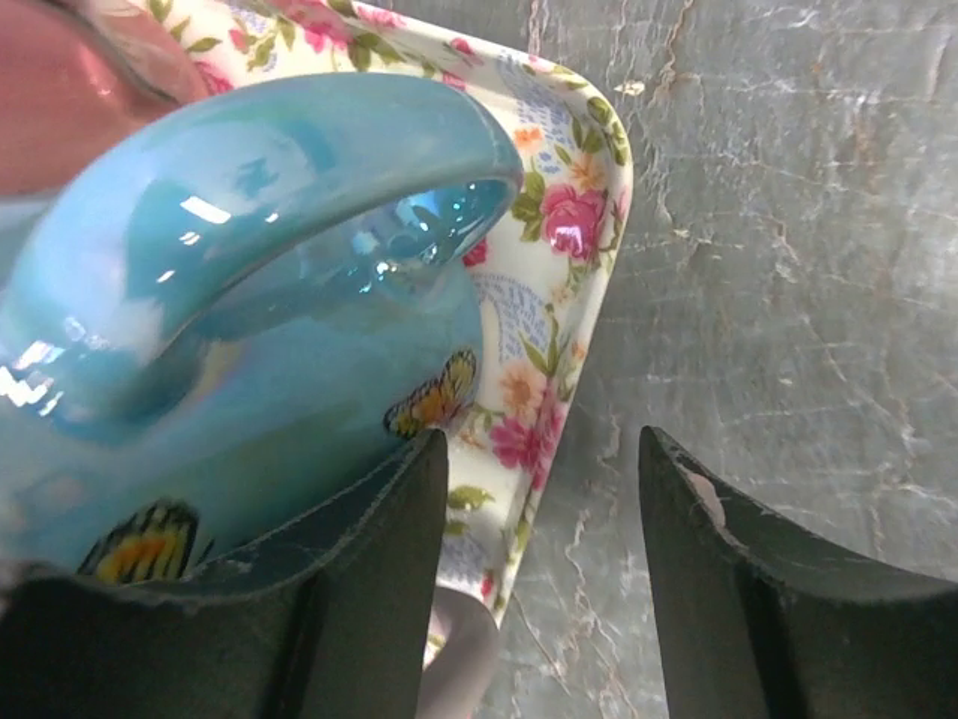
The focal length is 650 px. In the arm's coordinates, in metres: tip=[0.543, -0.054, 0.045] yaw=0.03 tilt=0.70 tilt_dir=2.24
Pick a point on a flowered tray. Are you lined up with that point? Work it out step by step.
Flowered tray: at (541, 265)
Going straight down, the gripper lands at: (566, 419)
Gap right in the picture ≈ -0.010 m
Gap up in the picture ≈ 0.036 m
Picture right, in the arm's axes = (cos(yaw), sin(yaw)) = (cos(0.03), sin(0.03)) = (1.000, 0.030)
Picture up, in the arm's axes = (-sin(yaw), cos(yaw)) = (-0.030, 1.000)
Move = gap right × picture right + gap up × picture up = -0.010 × (1.000, 0.030) + 0.036 × (-0.030, 1.000) = (-0.011, 0.036) m
New position = tip + move = (0.543, -0.054) + (-0.011, 0.036) = (0.532, -0.018) m
Length of the move = √((-0.011)² + 0.036²) = 0.038 m
Lined up (within 0.02 m)? 0.038 ≥ 0.02, so no
